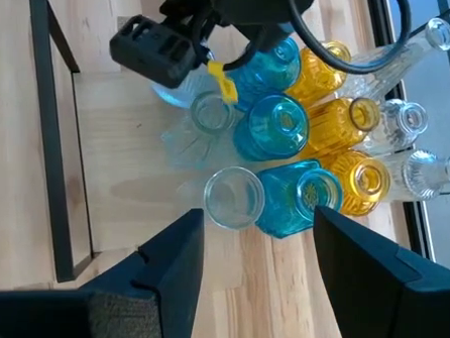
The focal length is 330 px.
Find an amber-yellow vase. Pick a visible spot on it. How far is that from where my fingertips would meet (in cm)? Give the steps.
Where the fingertips would meet: pixel (260, 221), depth ≈ 10.9 cm
Amber-yellow vase: pixel (360, 172), depth ≈ 33.1 cm
Forward = object depth - fingertip depth = 33.1 - 10.9 = 22.2 cm
Right of the fingertips ≈ 12.2 cm
Down from the fingertips ≈ -1.2 cm
Distance = sqrt(forward^2 + right^2 + down^2) = sqrt(22.2^2 + 12.2^2 + (-1.2)^2) = 25.4 cm
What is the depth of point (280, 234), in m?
0.304
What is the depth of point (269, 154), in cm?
32.7
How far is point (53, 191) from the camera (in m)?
0.216
